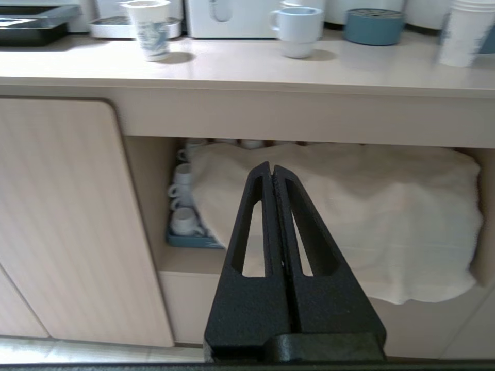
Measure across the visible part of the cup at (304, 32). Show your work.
True size ≈ 7.9 cm
Edges: (276, 32), (320, 32)
Apparent size = 320 - 276 = 44 px
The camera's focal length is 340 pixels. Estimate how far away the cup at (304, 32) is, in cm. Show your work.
Distance = focal length × true size / apparent size = 340 × 7.9 / 44 = 61.0 cm
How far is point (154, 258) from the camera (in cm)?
81.4
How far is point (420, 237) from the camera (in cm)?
79.4
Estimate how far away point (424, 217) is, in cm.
78.4
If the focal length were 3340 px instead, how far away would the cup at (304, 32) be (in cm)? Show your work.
Distance = focal length × true size / apparent size = 3340 × 7.9 / 44 = 599.7 cm
